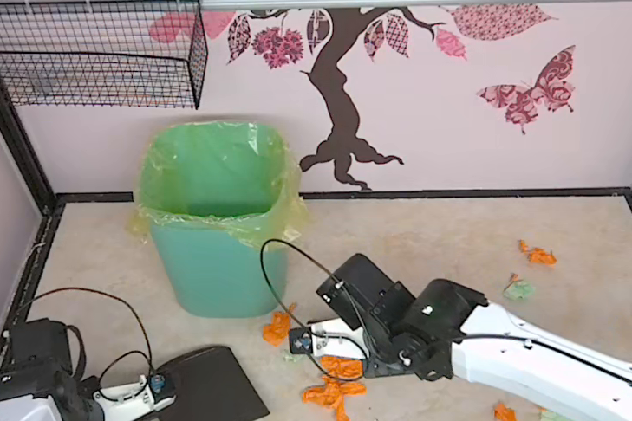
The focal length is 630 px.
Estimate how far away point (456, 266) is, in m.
1.129
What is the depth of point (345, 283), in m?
0.630
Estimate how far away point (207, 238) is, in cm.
86.5
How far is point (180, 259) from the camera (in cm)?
96.8
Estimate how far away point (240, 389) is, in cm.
93.2
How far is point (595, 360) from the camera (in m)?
0.512
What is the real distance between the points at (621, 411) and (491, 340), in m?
0.113
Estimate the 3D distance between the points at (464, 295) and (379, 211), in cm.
64.0
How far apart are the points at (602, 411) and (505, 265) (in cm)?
66.2
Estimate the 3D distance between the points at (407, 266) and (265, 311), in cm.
26.8
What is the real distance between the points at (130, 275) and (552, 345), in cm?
79.5
